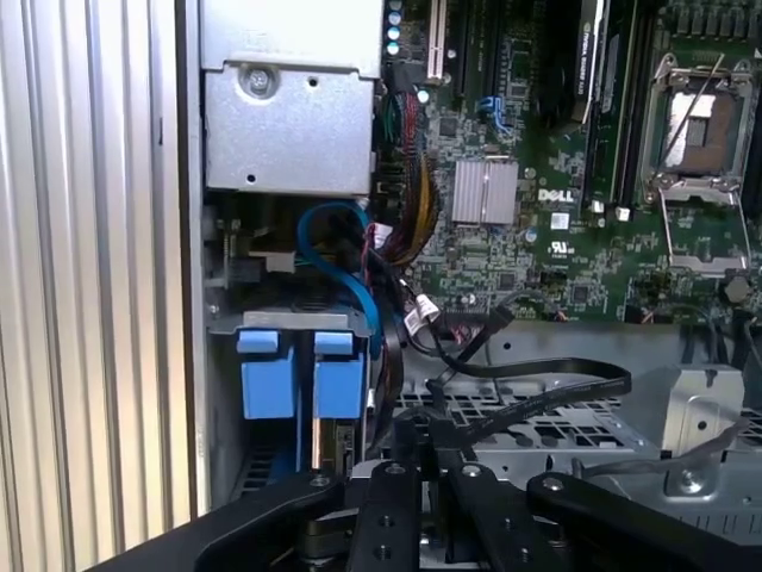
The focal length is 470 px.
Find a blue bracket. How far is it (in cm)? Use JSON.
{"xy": [339, 362], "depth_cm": 20.4}
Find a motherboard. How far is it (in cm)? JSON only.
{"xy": [591, 136], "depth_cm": 32.4}
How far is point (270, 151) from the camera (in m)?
0.178
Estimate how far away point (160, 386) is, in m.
0.359
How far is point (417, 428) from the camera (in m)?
0.161
